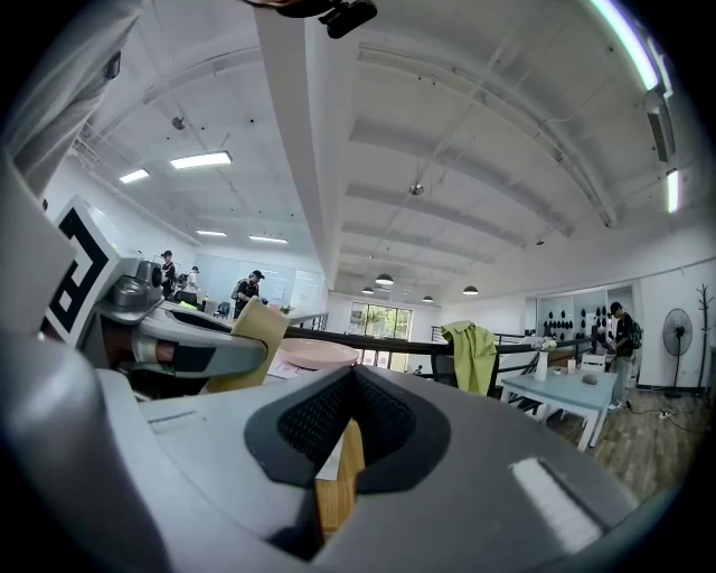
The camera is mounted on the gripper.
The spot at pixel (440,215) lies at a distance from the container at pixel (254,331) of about 4.0m.
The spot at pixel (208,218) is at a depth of 4.2m.
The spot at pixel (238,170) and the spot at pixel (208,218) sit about 2.8m from each other.
